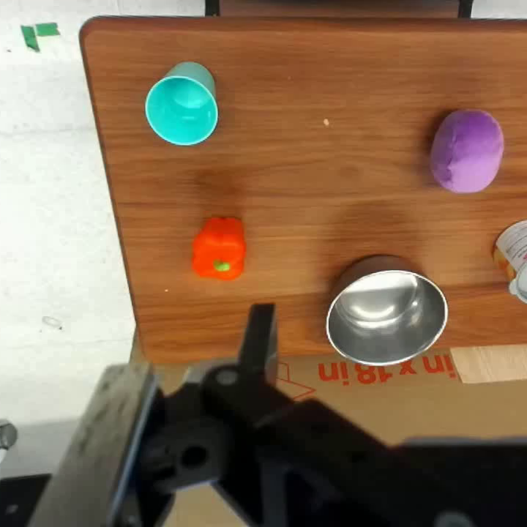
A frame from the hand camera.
Q: To move the view from the purple ball over to the orange-red pepper at (219,249), should the camera pan left or right?
A: left
Q: If I flick the cup sideways toward whichever left-or-right border of the image is farthest, does it go right or left?
A: right
Q: If you scanned the image starting at its right edge, which would you reach last, the purple ball or the orange-red pepper at (219,249)?
A: the orange-red pepper
Q: In a y-up frame laid over the photo, is the y component of the offset vector from the purple ball toward the orange-red pepper at (219,249) negative or positive?
A: negative
